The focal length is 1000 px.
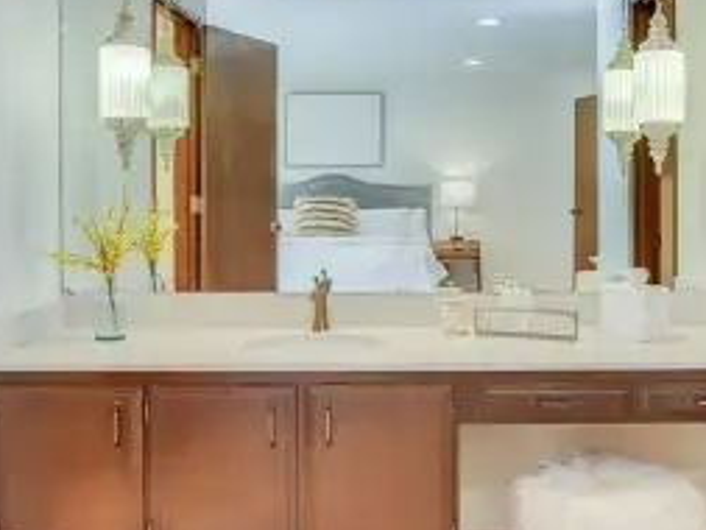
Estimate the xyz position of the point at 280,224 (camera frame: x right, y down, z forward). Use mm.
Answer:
(-233, -136, 3301)

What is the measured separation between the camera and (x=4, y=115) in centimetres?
283

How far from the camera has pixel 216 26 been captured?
3254mm

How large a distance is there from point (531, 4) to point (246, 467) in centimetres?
169

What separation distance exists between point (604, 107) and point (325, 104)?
0.91 metres

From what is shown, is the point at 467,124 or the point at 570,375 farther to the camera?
the point at 467,124

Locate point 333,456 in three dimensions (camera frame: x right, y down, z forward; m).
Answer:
(-0.05, 0.50, 2.67)

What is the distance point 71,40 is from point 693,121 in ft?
6.62

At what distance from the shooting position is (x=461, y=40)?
3.20 m

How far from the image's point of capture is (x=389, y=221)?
10.7 feet

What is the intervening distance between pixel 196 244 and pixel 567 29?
1.40m

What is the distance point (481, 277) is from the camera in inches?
128

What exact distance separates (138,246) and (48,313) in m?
0.33

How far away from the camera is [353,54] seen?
324 centimetres

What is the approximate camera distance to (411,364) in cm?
264

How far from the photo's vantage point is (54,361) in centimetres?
270

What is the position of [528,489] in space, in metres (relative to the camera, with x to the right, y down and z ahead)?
(0.46, 0.58, 2.64)

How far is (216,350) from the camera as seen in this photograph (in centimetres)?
285

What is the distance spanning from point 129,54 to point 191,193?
0.49 m

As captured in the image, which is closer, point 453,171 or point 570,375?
point 570,375
